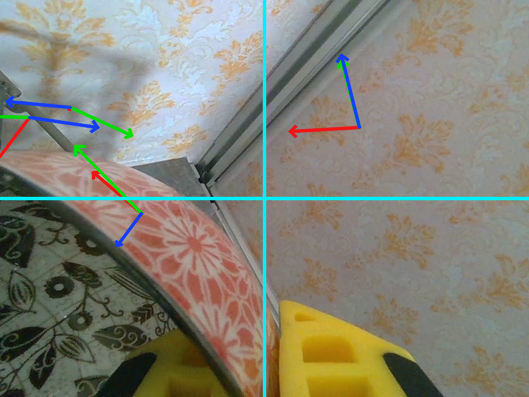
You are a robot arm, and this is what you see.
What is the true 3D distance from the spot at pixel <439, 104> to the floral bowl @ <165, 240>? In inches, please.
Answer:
10.8
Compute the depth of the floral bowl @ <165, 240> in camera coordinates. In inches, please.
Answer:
2.2
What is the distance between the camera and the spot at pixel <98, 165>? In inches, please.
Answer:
2.6
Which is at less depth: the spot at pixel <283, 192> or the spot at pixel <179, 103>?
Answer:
spot at pixel <179, 103>
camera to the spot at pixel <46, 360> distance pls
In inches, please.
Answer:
4.5
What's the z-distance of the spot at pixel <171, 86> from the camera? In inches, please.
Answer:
10.7
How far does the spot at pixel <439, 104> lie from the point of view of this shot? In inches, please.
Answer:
10.4
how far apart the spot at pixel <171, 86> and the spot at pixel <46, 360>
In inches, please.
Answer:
8.5
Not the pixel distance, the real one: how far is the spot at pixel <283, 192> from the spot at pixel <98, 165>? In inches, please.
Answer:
13.2
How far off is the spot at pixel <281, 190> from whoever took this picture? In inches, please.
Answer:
15.6
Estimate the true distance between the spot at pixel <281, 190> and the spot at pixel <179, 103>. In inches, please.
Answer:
6.3
